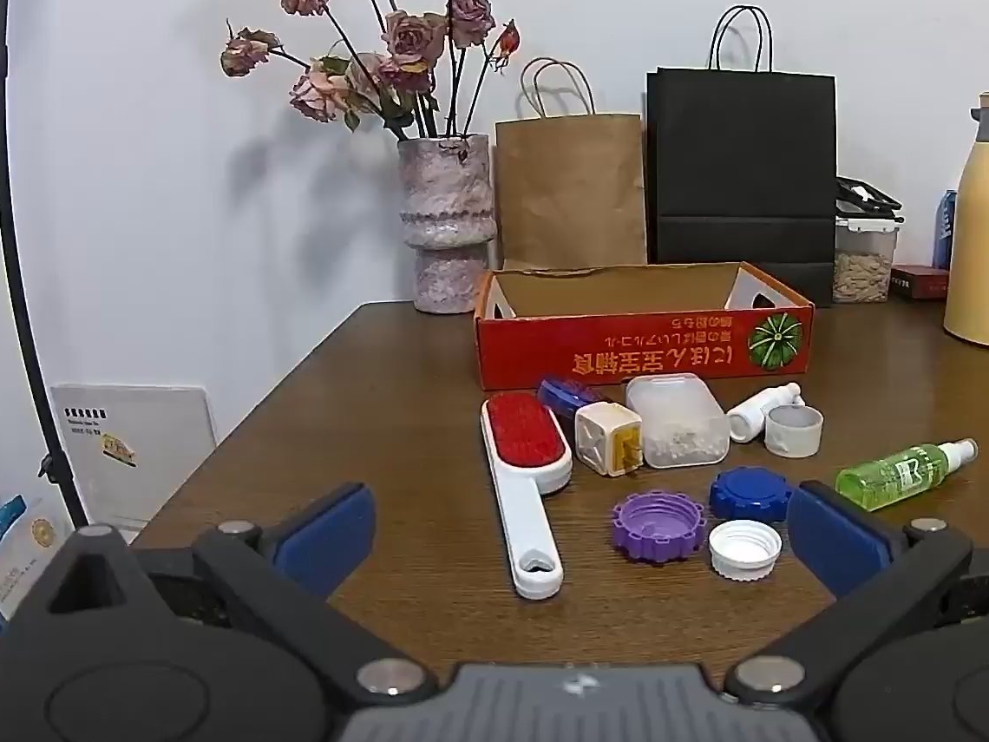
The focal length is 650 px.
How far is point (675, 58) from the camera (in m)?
0.91
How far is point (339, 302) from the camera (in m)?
1.00
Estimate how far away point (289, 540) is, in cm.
10.2
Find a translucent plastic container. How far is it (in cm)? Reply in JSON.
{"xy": [675, 419], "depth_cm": 46.7}
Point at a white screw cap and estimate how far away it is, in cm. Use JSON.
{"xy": [743, 548], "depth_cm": 34.4}
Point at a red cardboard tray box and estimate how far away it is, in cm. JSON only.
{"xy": [645, 327], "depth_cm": 61.2}
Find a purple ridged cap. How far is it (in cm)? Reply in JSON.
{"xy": [657, 527], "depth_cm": 36.5}
